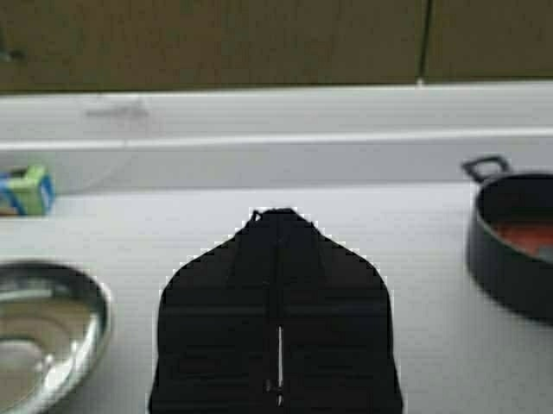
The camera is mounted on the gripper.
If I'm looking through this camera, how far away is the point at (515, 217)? about 81.9 cm
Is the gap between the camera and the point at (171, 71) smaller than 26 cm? no
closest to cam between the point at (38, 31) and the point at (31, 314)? the point at (38, 31)
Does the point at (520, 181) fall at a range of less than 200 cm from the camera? yes
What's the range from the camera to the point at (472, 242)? about 74.0 cm
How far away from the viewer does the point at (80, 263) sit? about 77.7 cm
